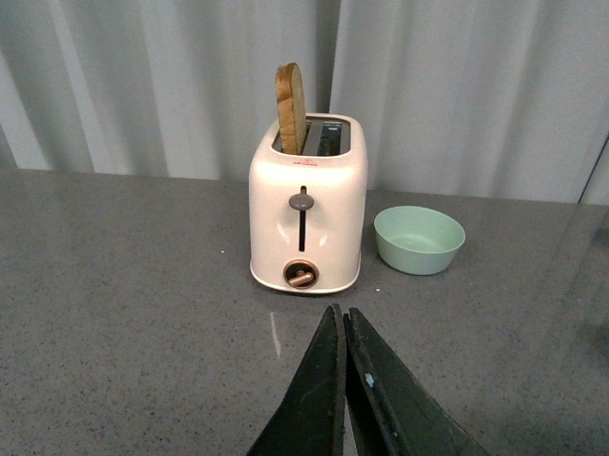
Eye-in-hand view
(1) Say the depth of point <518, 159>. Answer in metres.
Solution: Approximately 0.693 metres.
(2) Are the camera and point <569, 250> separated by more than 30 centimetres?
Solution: Yes.
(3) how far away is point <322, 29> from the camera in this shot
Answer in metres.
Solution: Approximately 0.614 metres.
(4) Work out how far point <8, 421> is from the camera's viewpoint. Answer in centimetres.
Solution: Approximately 32.7 centimetres.
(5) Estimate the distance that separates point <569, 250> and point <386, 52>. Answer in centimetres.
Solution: Approximately 40.7 centimetres.
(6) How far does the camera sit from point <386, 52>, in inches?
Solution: Approximately 24.5 inches.
